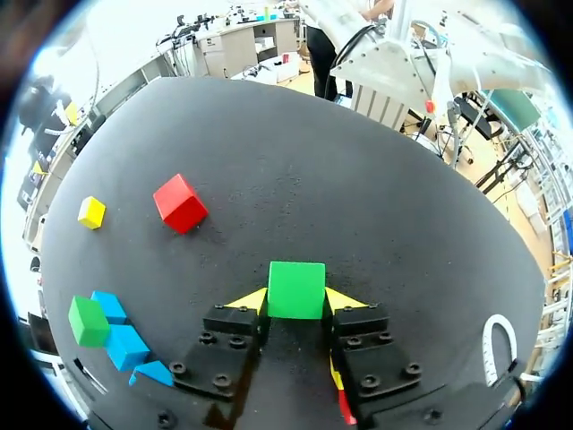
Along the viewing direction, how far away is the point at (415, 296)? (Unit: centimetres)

11

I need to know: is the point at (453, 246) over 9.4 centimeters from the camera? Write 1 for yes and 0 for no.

1

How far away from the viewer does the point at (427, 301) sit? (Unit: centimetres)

11

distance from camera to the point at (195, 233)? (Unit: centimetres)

14

